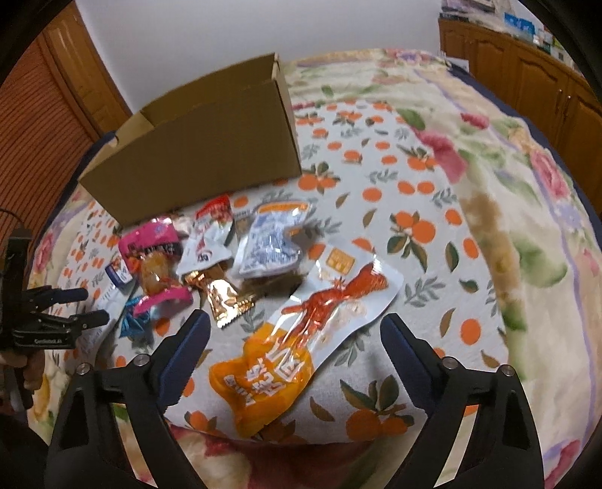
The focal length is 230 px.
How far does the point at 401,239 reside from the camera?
197 mm

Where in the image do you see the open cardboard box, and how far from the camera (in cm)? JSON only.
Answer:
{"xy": [203, 158], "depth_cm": 23.1}

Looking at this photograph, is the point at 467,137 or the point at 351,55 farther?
the point at 351,55

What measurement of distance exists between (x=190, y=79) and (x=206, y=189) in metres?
1.743

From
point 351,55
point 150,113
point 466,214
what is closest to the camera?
point 466,214

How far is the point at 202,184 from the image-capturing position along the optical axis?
0.264 metres

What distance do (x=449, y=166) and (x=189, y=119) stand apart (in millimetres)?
325

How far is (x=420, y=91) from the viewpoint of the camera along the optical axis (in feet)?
1.348

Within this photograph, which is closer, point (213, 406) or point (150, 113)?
point (213, 406)

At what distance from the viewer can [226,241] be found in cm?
24.1

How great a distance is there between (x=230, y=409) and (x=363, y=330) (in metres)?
0.124

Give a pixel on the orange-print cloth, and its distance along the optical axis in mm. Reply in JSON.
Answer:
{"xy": [414, 196], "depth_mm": 219}

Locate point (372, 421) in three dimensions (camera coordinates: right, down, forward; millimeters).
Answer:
(55, 121, 123)

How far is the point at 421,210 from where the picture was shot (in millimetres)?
208

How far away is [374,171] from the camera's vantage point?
0.251 m

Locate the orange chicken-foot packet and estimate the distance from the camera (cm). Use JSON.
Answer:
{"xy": [285, 357], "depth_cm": 14.9}

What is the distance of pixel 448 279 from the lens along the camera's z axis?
165 mm

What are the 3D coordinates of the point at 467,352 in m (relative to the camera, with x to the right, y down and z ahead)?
(0.134, 0.080, 0.130)

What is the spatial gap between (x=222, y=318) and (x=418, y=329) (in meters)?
0.162

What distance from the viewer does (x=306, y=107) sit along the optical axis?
422 millimetres
